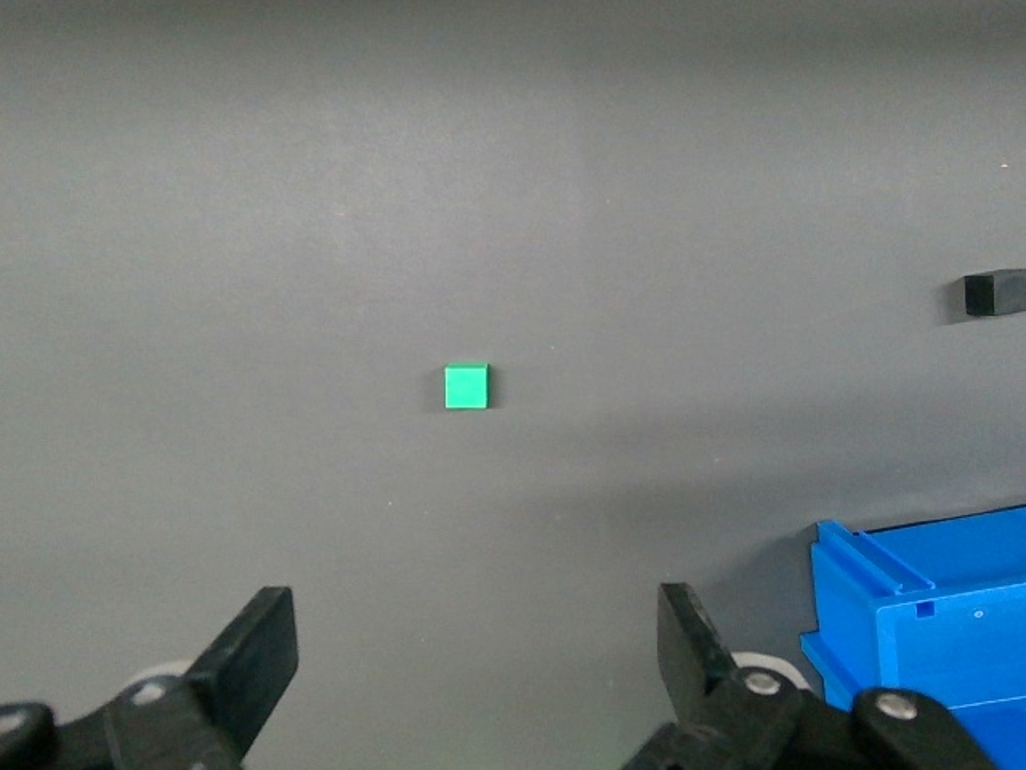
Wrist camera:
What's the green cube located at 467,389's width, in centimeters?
That'd be about 3.9 cm.
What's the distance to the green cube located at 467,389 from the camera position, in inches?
It's about 21.1 in away.
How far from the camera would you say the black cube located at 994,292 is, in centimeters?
Looks like 51.9 cm.
